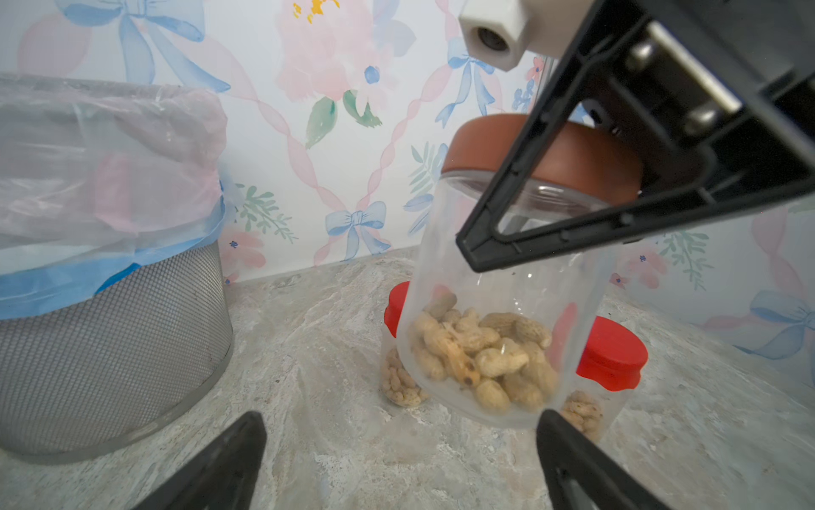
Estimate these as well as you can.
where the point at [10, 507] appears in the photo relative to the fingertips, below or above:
below
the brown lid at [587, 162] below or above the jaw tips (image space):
above
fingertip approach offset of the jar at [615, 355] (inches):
5
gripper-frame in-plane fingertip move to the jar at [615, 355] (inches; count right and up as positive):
(+8, -4)
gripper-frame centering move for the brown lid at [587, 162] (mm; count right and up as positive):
(+64, +72)
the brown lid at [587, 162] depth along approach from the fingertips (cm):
4
